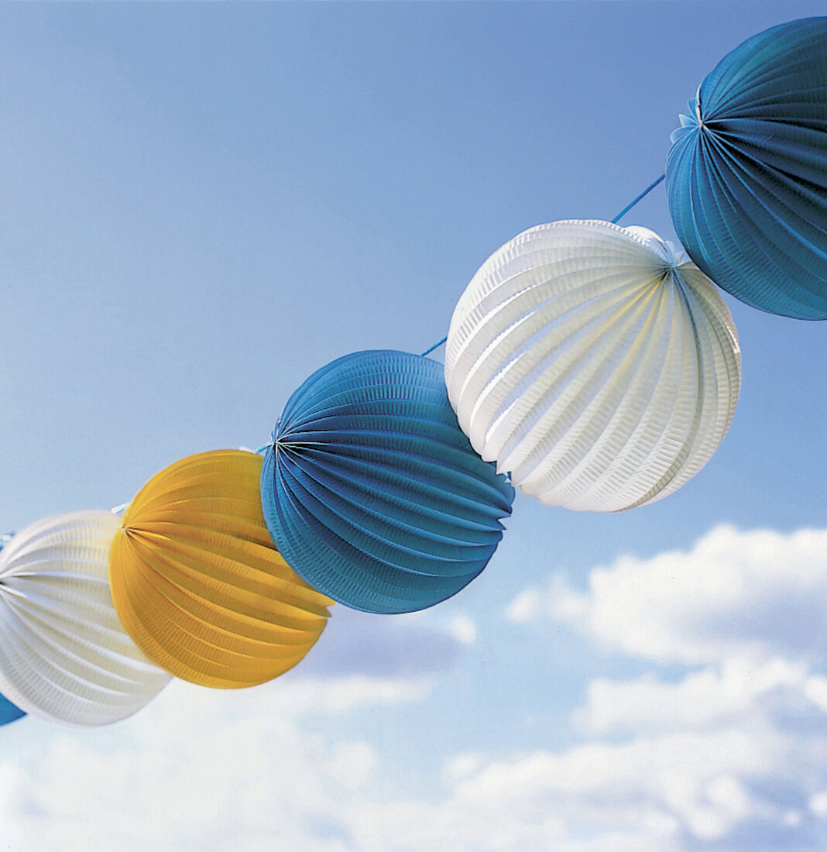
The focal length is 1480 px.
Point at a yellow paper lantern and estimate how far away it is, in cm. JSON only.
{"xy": [211, 576], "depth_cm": 128.3}
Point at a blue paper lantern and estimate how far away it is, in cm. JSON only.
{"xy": [382, 486], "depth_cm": 120.9}
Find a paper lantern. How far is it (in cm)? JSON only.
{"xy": [594, 364], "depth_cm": 112.9}
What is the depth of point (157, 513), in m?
1.290
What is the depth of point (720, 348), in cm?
114.5
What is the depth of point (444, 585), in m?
1.273
